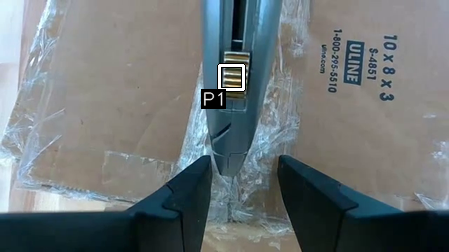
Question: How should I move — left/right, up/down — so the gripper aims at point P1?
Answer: 8 mm to the left, then 45 mm up

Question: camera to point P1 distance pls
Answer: roughly 78 mm

